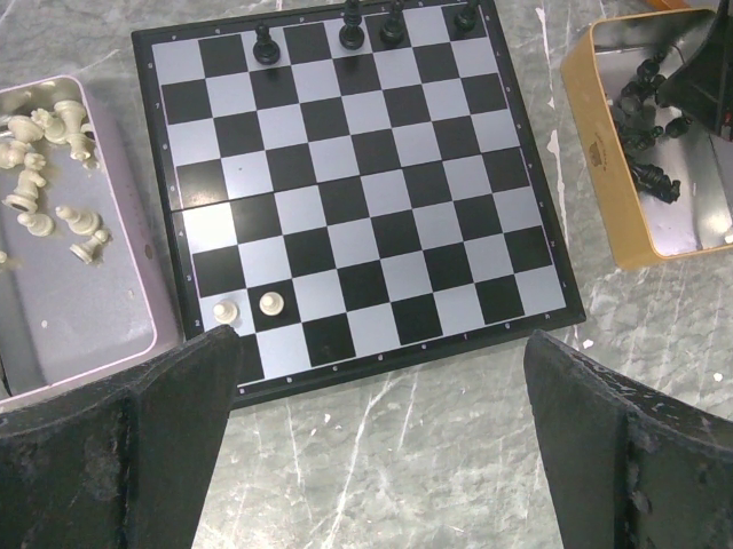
### How far to go forward till I'm level with the board seen at <353, 180>? Give it in metres. A rough figure will do. Answer in JSON.
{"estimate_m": 0.20}

### Hey, is the black pawn seen at <265, 48> within 0.45 metres of your fingertips right now? Answer in JSON.
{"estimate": true}

### In which direction and by how much should the end effector translate sideways to align with the board seen at <353, 180>? Give it in metres. A rough figure will do. Answer in JSON. Count left as positive.
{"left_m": 0.03}

